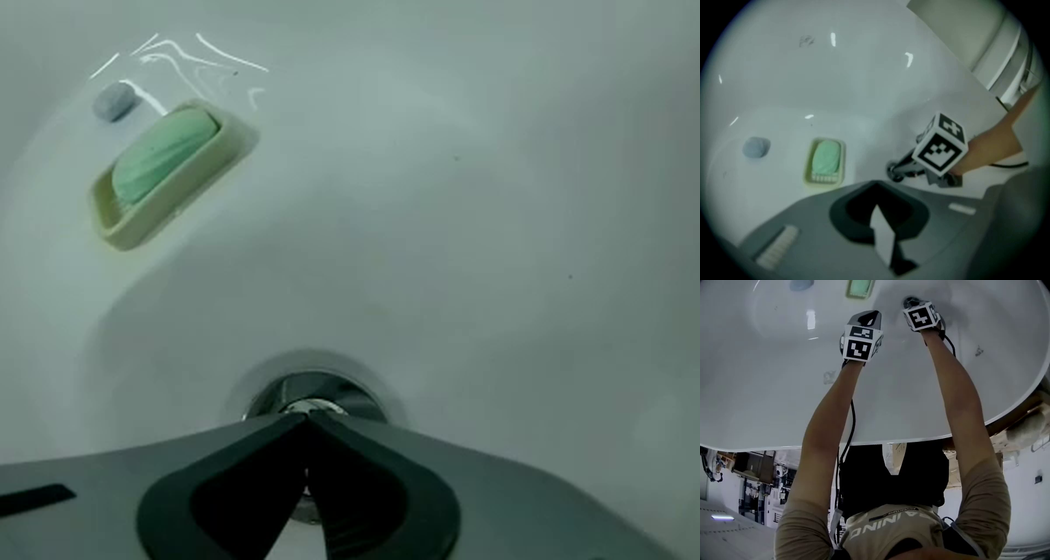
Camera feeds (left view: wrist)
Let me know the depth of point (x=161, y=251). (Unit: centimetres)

14.7 centimetres

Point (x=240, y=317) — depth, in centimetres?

13.2 centimetres

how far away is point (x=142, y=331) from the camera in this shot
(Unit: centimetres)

13.2 centimetres

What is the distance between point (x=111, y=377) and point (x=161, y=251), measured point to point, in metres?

0.091 metres

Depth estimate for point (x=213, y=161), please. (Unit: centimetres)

15.4 centimetres

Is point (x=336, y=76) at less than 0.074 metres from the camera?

no

